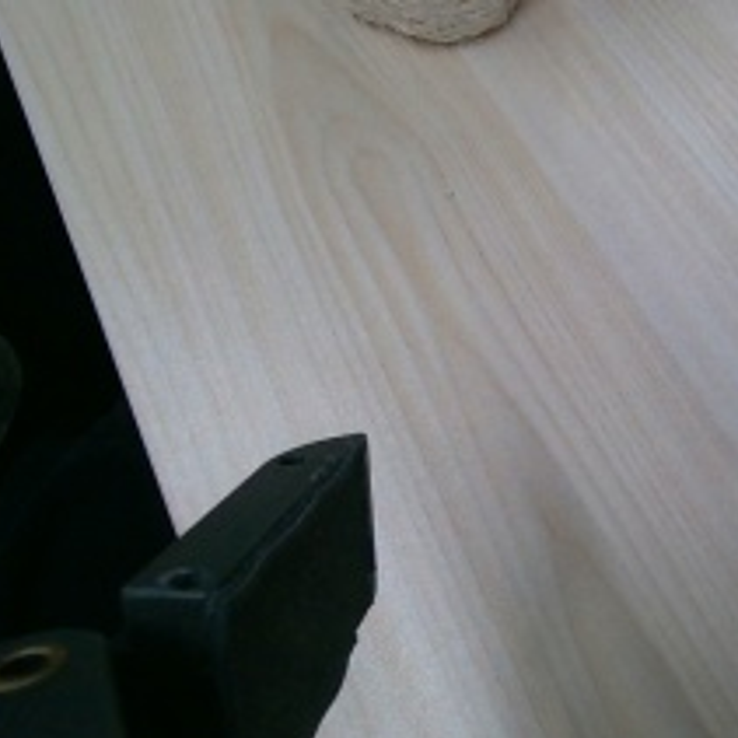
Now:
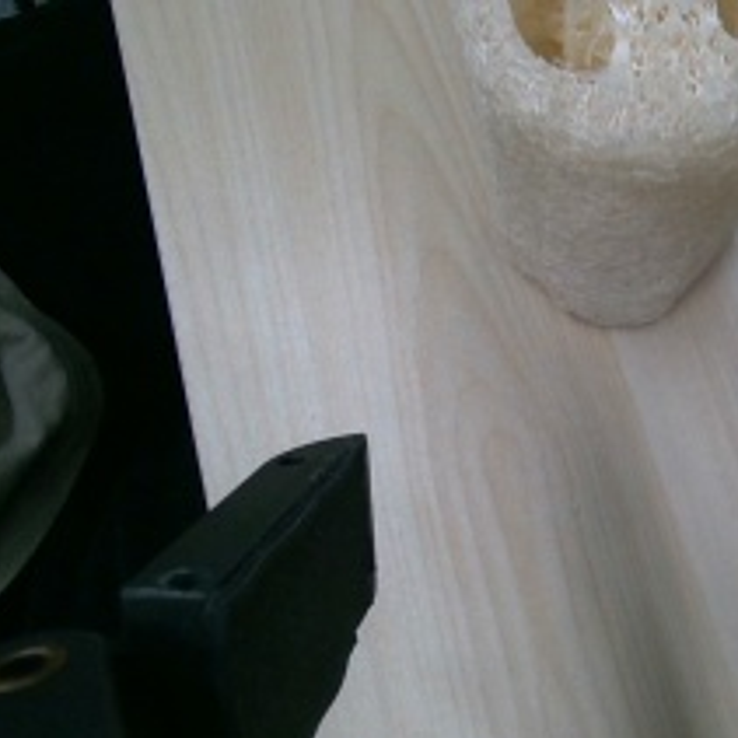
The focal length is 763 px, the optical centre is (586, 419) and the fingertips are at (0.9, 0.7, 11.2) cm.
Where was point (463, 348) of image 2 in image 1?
[322, 95]
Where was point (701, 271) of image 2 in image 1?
out of view
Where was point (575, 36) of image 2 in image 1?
out of view
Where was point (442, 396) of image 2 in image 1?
[306, 138]
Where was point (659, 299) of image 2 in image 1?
[497, 3]
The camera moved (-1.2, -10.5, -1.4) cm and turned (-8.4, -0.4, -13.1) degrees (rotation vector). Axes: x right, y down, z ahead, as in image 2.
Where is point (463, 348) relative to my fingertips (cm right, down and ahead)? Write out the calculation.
Match in image 1: (322, 95)
Lens distortion: small
With the camera's turn undone = (322, 95) rotated by (8.4, 0.4, 13.1) degrees = (406, -102)
Parallax in y = -102 - 348 = -450 px
Pixels from centre = -102 - 419 = -521 px
Depth = (focal length * move down - pixels from centre * move ahead) / parallax = (763 * (-10.5) - (-521) * (-1.4)) / (-450) = (-8011.5 - 729.4) / (-450) = -8740.9 / (-450) = 19.4 cm
Right of the camera = (x - centre x) * depth / focal length = (463 - 586) * 19.4 / 763 = -3.1 cm
Down from the camera = (y - centre y) * depth / focal length = (348 - 419) * 19.4 / 763 = -1.8 cm
Offset = (right, down, depth) - fingertips = (-3.1, -1.8, 19.4) - (0.9, 0.7, 11.2) = (-4.0, -2.5, 8.2) cm
Between the fingers? no
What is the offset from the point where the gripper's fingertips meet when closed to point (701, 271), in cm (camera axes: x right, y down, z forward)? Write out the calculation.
Match in image 1: out of view, so can't triangulate
Estimated depth: about 18.1 cm
Right of the camera = (x - centre x) * depth / focal length = (701 - 586) * 18.1 / 763 = 2.7 cm
Down from the camera = (y - centre y) * depth / focal length = (271 - 419) * 18.1 / 763 = -3.5 cm
Offset = (right, down, depth) - fingertips = (2.7, -3.5, 18.1) - (0.9, 0.7, 11.2) = (1.8, -4.2, 6.9) cm
Between the fingers? no
